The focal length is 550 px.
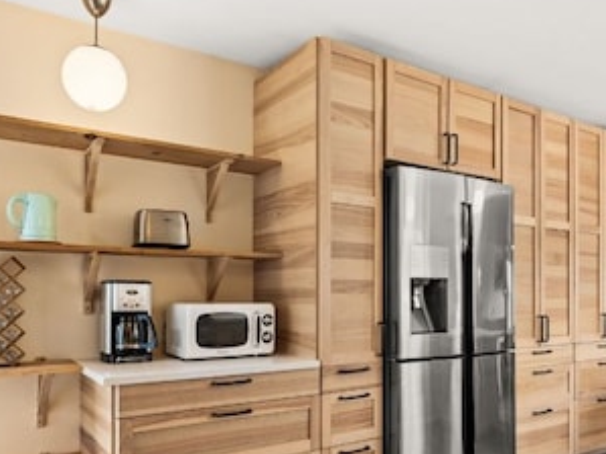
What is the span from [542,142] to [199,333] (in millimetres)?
2554

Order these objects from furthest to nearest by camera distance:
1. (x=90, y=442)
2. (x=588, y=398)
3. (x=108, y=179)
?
(x=588, y=398) > (x=108, y=179) > (x=90, y=442)

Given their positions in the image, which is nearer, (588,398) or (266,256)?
(266,256)

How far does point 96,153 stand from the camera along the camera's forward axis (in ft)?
8.02

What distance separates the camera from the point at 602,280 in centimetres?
399

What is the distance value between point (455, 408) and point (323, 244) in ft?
3.76

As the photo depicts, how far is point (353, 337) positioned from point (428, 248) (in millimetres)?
618

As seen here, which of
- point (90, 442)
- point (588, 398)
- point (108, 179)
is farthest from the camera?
point (588, 398)

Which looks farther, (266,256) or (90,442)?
(266,256)

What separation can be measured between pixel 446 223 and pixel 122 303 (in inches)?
66.4

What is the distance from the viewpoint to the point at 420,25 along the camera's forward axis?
2.86m

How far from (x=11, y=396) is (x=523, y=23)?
297cm

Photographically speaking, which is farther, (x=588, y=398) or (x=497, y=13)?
(x=588, y=398)

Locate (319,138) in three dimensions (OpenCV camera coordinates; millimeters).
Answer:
(76, -399, 2716)

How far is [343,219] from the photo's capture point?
2.74 metres

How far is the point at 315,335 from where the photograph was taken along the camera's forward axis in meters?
2.59

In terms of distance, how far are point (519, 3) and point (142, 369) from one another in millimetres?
2321

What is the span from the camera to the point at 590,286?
3.90 m

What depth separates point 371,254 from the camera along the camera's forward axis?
111 inches

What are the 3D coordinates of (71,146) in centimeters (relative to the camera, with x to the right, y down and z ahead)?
(-107, -35, 262)

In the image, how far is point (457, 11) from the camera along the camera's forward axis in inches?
107

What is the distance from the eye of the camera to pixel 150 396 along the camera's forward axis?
6.84ft

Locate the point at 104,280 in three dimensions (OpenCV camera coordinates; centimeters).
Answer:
(-95, 27, 260)
